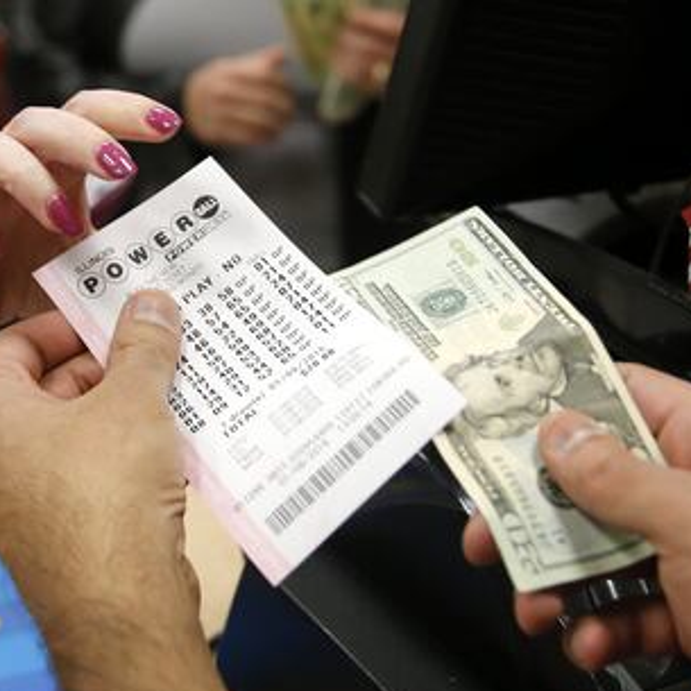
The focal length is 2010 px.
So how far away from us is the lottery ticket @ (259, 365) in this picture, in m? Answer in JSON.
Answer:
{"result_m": 0.798}
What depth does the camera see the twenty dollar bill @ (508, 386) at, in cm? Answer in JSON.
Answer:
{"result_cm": 79.4}
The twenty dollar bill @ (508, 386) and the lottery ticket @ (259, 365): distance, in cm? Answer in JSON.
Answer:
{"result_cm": 9.9}
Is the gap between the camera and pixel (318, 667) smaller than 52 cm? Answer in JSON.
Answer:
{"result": false}
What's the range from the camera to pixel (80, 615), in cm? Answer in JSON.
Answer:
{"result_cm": 76.2}
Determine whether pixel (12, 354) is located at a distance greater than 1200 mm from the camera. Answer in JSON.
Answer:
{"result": false}
